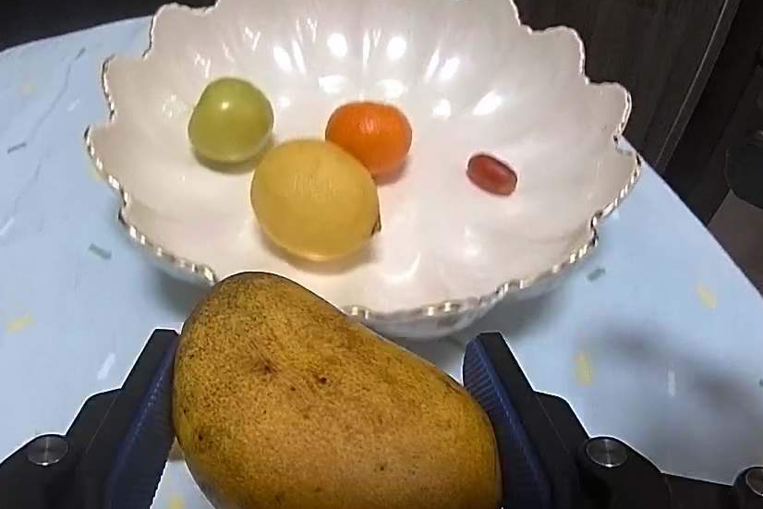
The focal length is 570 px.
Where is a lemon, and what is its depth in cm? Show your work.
Pixel: (314, 199)
Edge pixels: (250, 199), (377, 199)
Span in the image = 377 - 250 = 127 px
Physical span ≈ 5.7 cm
Distance = focal length × physical span / span in the image = 570 × 5.7 / 127 = 25.6 cm
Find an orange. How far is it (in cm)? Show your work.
Pixel: (376, 133)
Edge pixels: (339, 106), (405, 156)
Span in the image = √((405 - 339)² + (156 - 106)²) = 83 px
Physical span ≈ 4.4 cm
Distance = focal length × physical span / span in the image = 570 × 4.4 / 83 = 30.2 cm
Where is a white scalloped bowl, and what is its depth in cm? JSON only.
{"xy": [478, 83], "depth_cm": 36.1}
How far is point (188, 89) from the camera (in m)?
0.333
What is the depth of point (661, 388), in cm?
22.9
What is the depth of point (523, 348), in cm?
25.0
